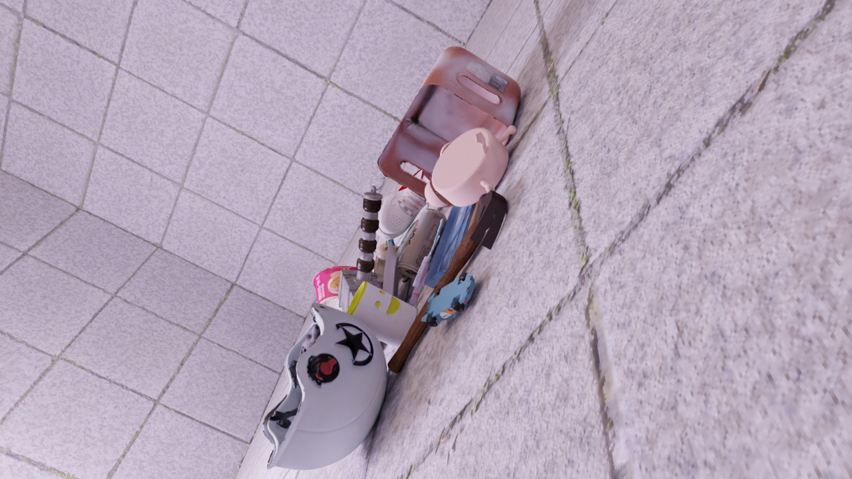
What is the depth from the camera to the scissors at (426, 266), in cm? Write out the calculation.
Edge pixels: (441, 219), (410, 305)
Real size parallel to the image plane ≈ 16.0 cm
Size in pixels = √((441 − 410)² + (305 − 219)²) = 91 px
Focal length ≈ 610 px
Distance = focal length × real size / size in pixels = 610 × 16.0 / 91 = 107.3 cm
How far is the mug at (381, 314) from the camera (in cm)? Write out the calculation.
Edge pixels: (351, 299), (408, 329)
Real size parallel to the image plane ≈ 11.4 cm
Size in pixels = √((408 − 351)² + (329 − 299)²) = 64 px
Distance = focal length × real size / size in pixels = 610 × 11.4 / 64 = 108.7 cm
